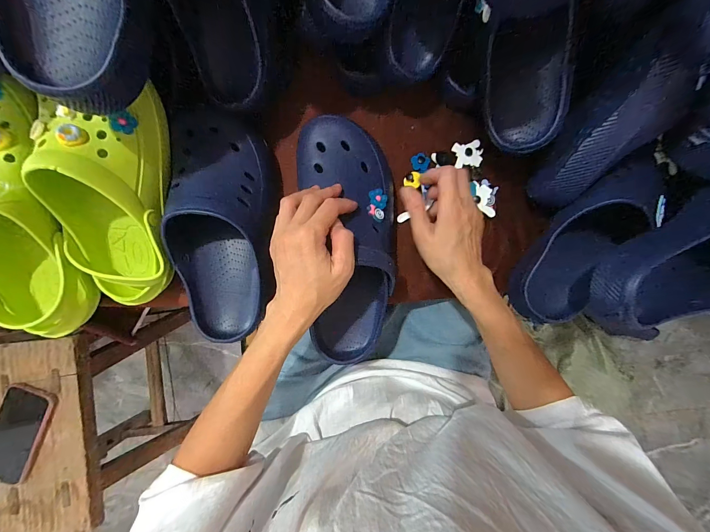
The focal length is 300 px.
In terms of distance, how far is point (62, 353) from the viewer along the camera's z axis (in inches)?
21.31

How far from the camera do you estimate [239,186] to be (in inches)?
13.91

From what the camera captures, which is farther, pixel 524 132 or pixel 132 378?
pixel 132 378

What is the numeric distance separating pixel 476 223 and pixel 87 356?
27.50 inches

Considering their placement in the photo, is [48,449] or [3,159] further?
[48,449]

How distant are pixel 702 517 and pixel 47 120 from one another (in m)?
2.141

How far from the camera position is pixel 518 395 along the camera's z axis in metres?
0.360

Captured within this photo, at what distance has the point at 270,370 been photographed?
0.294 metres

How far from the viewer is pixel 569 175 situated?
0.354 meters

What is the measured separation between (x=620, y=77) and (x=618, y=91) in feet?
0.041

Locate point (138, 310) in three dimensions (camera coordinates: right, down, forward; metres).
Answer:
(-0.376, 0.078, 0.525)

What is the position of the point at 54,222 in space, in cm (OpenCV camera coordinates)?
(-32.7, -4.7, 32.9)

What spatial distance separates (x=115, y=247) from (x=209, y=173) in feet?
0.528

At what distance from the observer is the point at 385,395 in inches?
16.32

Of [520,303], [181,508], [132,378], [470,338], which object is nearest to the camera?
[181,508]

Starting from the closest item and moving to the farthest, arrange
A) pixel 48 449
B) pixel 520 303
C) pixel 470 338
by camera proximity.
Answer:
pixel 520 303, pixel 470 338, pixel 48 449

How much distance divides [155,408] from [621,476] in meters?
1.055

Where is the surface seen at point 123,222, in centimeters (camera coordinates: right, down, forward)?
(-29.1, -5.5, 38.1)

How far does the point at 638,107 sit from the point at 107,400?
1511 mm

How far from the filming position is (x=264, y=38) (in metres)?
0.321

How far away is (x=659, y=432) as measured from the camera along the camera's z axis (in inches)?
43.34

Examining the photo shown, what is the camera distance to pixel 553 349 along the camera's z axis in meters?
0.950

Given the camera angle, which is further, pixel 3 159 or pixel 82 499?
pixel 82 499
